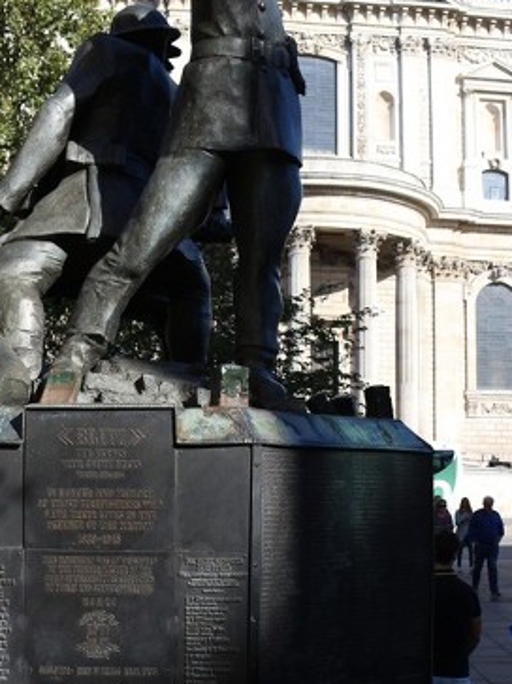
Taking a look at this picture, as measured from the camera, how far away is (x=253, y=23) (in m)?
5.24

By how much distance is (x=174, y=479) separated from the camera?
14.5 ft

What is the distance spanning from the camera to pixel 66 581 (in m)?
4.41

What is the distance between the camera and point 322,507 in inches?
184

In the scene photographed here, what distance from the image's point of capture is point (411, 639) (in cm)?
514

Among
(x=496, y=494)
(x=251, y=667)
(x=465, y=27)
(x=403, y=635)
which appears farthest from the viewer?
(x=465, y=27)

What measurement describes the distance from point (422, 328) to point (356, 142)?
8.02 meters

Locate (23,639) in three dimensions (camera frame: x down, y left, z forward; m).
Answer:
(1.06, 0.83, 4.38)

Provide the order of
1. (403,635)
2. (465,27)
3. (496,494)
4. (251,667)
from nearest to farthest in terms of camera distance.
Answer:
(251,667), (403,635), (496,494), (465,27)

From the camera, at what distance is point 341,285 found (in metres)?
50.6

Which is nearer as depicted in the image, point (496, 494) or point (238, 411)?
point (238, 411)

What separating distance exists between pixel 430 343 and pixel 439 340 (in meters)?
0.44

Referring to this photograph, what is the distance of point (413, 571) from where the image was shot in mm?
5182

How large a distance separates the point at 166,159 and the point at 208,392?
106 centimetres

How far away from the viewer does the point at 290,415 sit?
479cm

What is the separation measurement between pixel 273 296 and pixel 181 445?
121 cm

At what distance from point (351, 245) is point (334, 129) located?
208 inches

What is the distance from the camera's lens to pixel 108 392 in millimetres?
4808

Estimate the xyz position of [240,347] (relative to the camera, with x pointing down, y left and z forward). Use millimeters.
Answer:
(24, 69, 5346)

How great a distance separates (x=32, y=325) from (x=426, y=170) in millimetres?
47642

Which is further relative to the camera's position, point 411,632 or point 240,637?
point 411,632

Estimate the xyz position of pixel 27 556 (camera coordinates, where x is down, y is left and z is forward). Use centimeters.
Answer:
(77, 82, 442)
